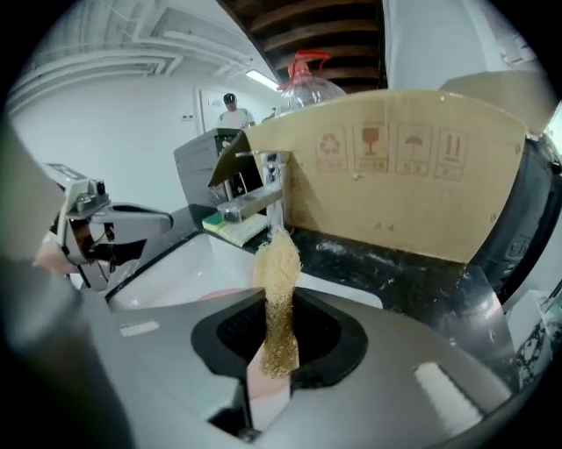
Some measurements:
distance the sponge seen at x=278, y=289 and the surface at x=289, y=127
[cm] 23.4 cm
